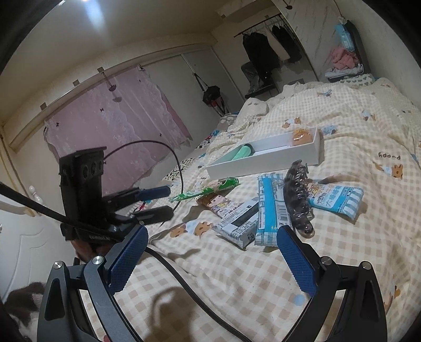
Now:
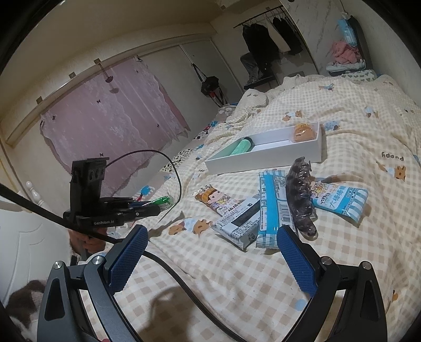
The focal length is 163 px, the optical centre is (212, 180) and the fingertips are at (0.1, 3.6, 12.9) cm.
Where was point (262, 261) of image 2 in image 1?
[260, 258]
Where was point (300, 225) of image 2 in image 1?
[297, 224]
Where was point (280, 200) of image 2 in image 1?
[278, 201]
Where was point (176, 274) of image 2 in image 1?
[177, 273]
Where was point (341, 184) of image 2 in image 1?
[337, 184]
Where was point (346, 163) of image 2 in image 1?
[343, 164]
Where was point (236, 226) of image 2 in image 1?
[236, 226]
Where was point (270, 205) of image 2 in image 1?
[268, 206]
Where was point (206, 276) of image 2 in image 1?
[207, 275]
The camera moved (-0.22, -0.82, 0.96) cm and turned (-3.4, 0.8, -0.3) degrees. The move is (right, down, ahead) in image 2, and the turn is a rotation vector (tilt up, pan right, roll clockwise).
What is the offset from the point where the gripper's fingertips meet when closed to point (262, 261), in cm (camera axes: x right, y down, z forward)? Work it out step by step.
Same point in image 1: (260, 258)
Lens distortion: noticeable, but triangulation still works here
With the camera's turn undone = (260, 258) rotated by (3.4, -0.8, 0.3) degrees = (256, 246)
Parallax in y = 246 − 261 = -15 px
Pixels from centre = 246 − 180 = 66 px
Depth = (focal length × move down − pixels from centre × move ahead) ÷ parallax = (163 × (-0.82) − 66 × 0.96) ÷ (-15) = (-133.66 − 63.36) ÷ (-15) = -197.02 ÷ (-15) = 13.1 cm
Right of the camera ≈ 4.6 cm
Down from the camera ≈ 7.5 cm
Offset = (right, down, depth) − fingertips = (4.6, 7.5, 13.1) − (0.1, 3.6, 12.9) = (4.5, 3.9, 0.2) cm
Would closing now pinch that exact spot? no
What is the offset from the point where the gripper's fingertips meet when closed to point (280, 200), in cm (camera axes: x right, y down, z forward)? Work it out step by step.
Same point in image 1: (278, 201)
Lens distortion: small
With the camera's turn undone = (278, 201) rotated by (3.4, -0.8, 0.3) degrees = (275, 191)
Parallax in y = 191 − 200 = -9 px, too small to triangulate
Estimated depth ≈ 16.9 cm
Right of the camera ≈ 7.6 cm
Down from the camera ≈ 2.3 cm
Offset = (right, down, depth) − fingertips = (7.6, 2.3, 16.9) − (0.1, 3.6, 12.9) = (7.5, -1.3, 4.0) cm
Would closing now pinch that exact spot? no
